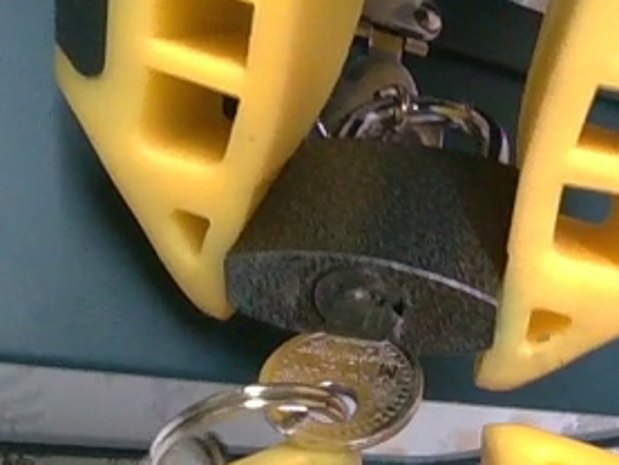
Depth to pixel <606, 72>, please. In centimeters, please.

~7.9 centimeters.

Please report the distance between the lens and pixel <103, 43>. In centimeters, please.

~9.2 centimeters.

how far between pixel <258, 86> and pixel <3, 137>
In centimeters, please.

~4.4 centimeters.

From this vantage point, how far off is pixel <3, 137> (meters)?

~0.119 meters.

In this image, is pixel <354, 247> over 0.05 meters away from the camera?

Yes.

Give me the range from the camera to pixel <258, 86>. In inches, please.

~3.6 inches.

